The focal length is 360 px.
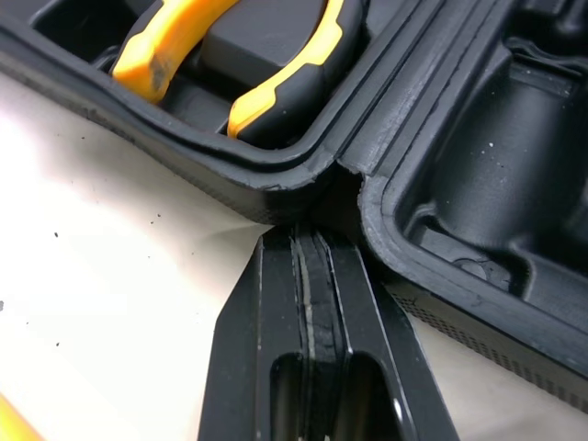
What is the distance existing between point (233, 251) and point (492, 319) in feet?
0.23

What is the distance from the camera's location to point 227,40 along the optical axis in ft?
0.33

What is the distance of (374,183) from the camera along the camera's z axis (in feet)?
0.24

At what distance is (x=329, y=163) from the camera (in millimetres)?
74

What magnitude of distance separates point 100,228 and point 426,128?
101 mm

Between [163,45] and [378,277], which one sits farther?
[163,45]

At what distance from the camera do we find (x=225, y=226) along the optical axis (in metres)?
0.11

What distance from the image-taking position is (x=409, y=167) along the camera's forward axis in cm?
7.5

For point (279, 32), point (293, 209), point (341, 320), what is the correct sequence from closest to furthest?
point (341, 320) → point (293, 209) → point (279, 32)

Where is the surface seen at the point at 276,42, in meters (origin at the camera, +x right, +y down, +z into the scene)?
(-0.005, -0.048, 0.099)

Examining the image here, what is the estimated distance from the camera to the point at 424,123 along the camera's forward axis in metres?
0.08

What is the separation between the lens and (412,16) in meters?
0.10

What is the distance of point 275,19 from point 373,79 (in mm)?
38

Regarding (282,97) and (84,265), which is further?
(84,265)

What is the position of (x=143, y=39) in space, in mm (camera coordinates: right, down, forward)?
(-40, -48, 96)

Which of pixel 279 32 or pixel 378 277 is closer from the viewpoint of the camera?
pixel 378 277

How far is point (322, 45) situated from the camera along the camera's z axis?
92mm

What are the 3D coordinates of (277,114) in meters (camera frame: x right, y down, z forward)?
(-0.003, -0.024, 0.085)

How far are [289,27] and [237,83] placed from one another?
21 mm

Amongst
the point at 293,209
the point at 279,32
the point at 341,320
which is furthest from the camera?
the point at 279,32

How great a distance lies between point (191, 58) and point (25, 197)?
7.5 centimetres

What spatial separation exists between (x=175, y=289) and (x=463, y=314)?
7.7 cm

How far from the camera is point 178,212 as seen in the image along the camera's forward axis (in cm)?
11.5
